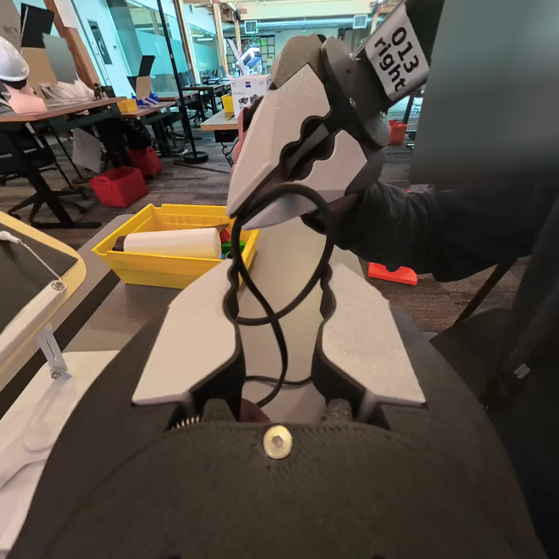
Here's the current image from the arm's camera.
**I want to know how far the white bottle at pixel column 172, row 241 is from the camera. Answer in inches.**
19.2 in

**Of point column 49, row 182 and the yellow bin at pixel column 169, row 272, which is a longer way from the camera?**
point column 49, row 182

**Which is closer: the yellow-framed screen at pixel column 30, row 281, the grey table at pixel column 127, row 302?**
the yellow-framed screen

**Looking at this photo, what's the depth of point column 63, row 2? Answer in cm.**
284.3 cm

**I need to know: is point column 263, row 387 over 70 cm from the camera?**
no

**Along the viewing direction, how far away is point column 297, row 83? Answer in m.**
0.119 m

